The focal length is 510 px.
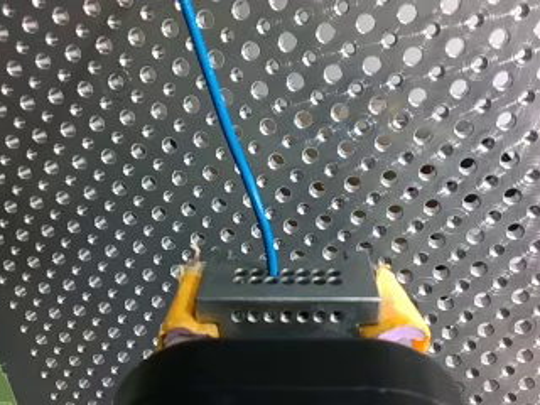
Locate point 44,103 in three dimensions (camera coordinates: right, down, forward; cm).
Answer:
(-13.2, -5.8, 30.4)

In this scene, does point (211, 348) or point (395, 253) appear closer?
point (211, 348)

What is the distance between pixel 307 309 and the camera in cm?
11.2

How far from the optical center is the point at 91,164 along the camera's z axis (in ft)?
1.02

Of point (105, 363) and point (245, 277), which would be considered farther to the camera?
point (105, 363)

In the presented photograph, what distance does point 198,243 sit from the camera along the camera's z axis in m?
0.32

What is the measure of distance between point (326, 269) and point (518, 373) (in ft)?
0.79

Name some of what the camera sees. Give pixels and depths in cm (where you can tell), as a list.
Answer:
- black connector (287,291): 11.4 cm
- blue cable (232,142)

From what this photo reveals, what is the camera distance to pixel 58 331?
36.3cm

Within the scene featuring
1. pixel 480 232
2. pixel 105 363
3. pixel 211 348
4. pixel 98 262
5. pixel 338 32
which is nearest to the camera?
pixel 211 348

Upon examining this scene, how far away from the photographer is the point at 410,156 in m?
0.27

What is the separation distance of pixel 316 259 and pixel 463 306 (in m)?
0.09

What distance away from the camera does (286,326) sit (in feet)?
0.37

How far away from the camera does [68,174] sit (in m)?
0.32

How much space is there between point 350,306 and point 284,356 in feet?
0.11

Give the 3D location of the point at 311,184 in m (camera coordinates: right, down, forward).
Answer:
(0.023, -0.010, 0.286)

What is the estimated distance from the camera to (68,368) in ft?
1.23

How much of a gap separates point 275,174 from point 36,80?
15.1 centimetres
